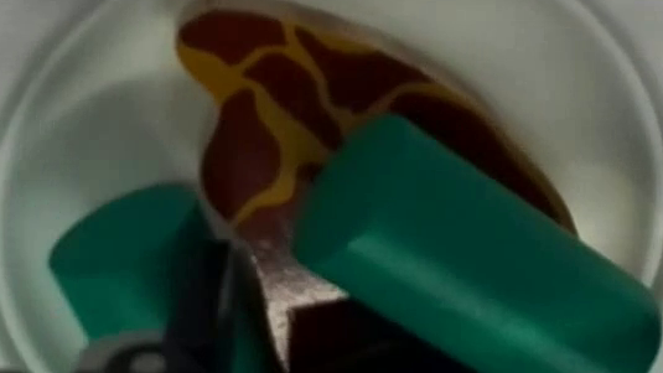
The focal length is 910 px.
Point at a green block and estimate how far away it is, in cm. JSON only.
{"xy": [421, 236], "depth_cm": 14.2}
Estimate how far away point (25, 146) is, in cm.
16.9
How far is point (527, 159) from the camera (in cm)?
17.2
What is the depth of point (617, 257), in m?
0.19
